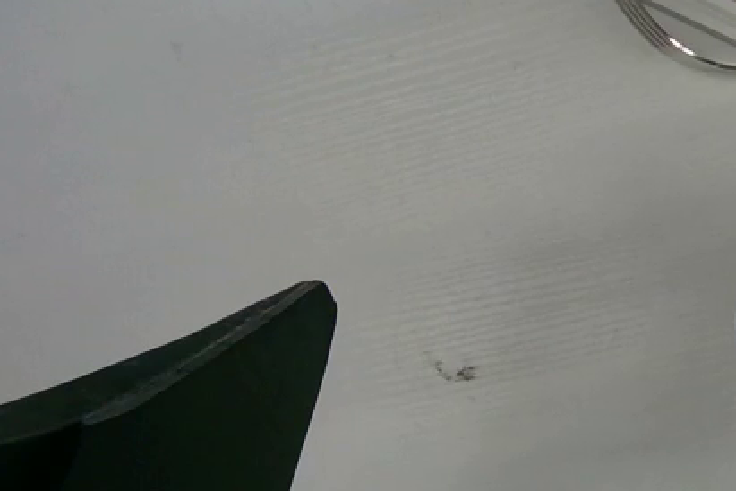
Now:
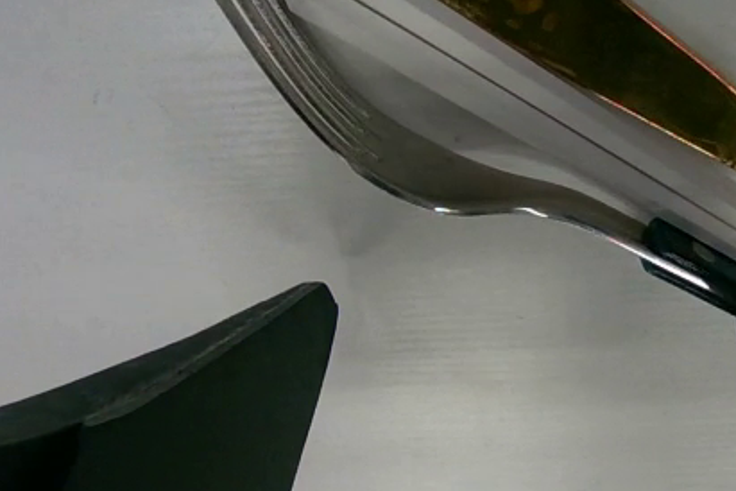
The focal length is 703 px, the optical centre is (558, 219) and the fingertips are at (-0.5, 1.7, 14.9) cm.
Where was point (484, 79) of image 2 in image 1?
[719, 10]
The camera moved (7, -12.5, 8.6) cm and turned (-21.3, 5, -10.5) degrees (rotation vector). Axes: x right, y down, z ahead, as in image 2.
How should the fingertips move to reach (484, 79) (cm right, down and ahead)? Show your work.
In image 1: (719, 10)
Lens distortion: small
Without the rotation = (719, 10) rotated by (21.3, -5, 10.5) degrees = (749, -280)
Shift in y = -280 − 79 = -359 px
Pixels from centre = -280 − 219 = -499 px
Depth = (focal length × move down − pixels from centre × move ahead) ÷ shift = (703 × (-12.5) − (-499) × 8.6) ÷ (-359) = (-8787.5 − (-4291.4)) ÷ (-359) = -4496.1 ÷ (-359) = 12.5 cm
Right of the camera = (x − centre x) × depth ÷ focal length = (484 − 558) × 12.5 ÷ 703 = -1.3 cm
Down from the camera = (y − centre y) × depth ÷ focal length = (79 − 219) × 12.5 ÷ 703 = -2.5 cm
Offset = (right, down, depth) − fingertips = (-1.3, -2.5, 12.5) − (-0.5, 1.7, 14.9) = (-0.8, -4.2, -2.4) cm
Between the fingers? no
